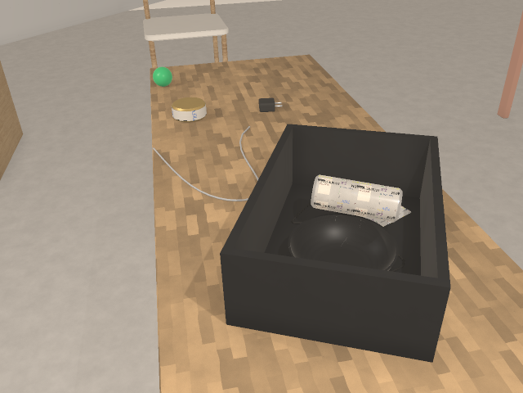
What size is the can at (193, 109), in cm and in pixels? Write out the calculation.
Real span ≈ 8.3 cm
Endpoints: (172, 109), (206, 109)
Apparent span = 206 - 172 = 34 px
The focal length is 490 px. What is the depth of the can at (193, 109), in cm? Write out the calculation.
Distance from the camera = focal length * real span / apparent span = 490 * 8.3 / 34 = 119.6 cm
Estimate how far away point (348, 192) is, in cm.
74.7
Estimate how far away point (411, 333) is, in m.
0.574
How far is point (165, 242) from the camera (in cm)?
80.2
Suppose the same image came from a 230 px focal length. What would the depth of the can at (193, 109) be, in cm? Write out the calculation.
Distance from the camera = focal length * real span / apparent span = 230 * 8.3 / 34 = 56.1 cm
